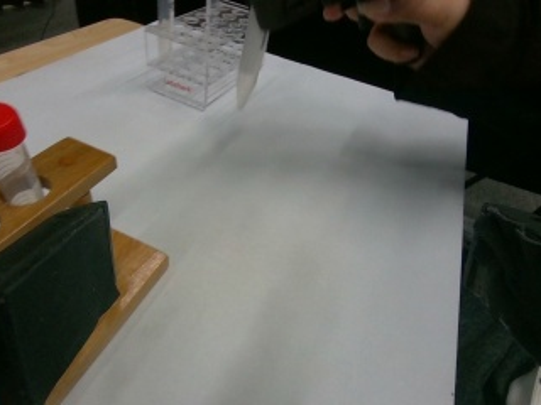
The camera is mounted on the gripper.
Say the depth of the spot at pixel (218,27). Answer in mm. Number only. 431
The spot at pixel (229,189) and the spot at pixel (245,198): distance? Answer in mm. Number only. 18
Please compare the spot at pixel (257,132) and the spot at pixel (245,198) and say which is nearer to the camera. spot at pixel (245,198)
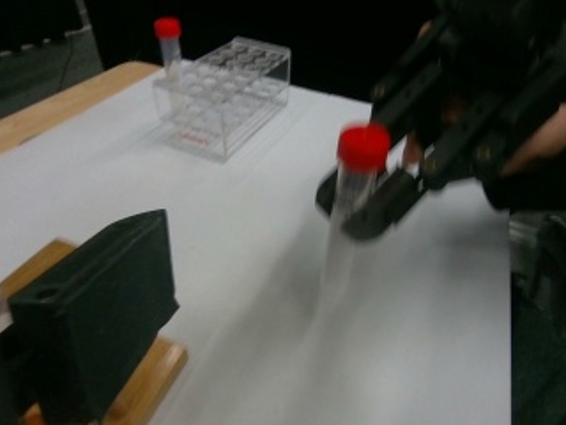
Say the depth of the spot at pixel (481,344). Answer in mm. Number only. 259
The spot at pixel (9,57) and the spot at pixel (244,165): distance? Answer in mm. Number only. 2280
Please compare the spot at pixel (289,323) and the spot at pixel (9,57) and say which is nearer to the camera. spot at pixel (289,323)
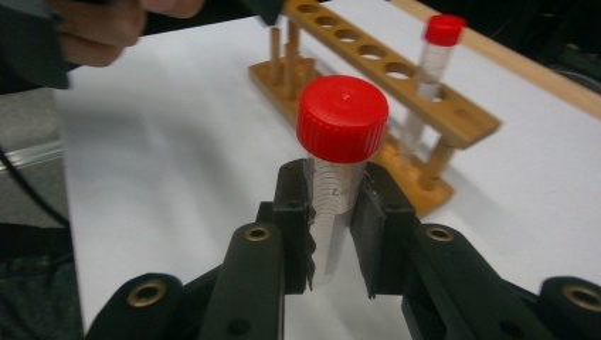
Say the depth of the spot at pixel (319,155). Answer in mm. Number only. 66
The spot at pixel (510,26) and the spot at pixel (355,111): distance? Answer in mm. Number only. 1625
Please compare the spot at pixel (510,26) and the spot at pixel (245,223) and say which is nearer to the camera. spot at pixel (245,223)
